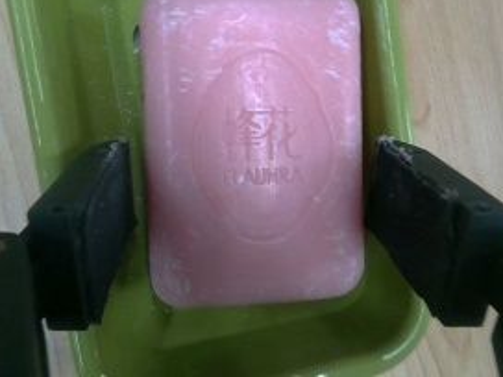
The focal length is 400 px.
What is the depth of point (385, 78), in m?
0.090
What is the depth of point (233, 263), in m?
0.073
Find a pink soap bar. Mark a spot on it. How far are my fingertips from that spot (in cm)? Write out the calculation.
Where the fingertips would meet: at (260, 185), depth ~ 11.2 cm
Pink soap bar: at (252, 43), depth ~ 7.2 cm
Forward = object depth - fingertip depth = 7.2 - 11.2 = -4.0 cm
Right of the fingertips ~ -0.5 cm
Down from the fingertips ~ -2.8 cm
Straight-line distance = sqrt(forward**2 + right**2 + down**2) = sqrt((-4.0)**2 + (-0.5)**2 + (-2.8)**2) = 4.9 cm
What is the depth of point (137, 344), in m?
0.097
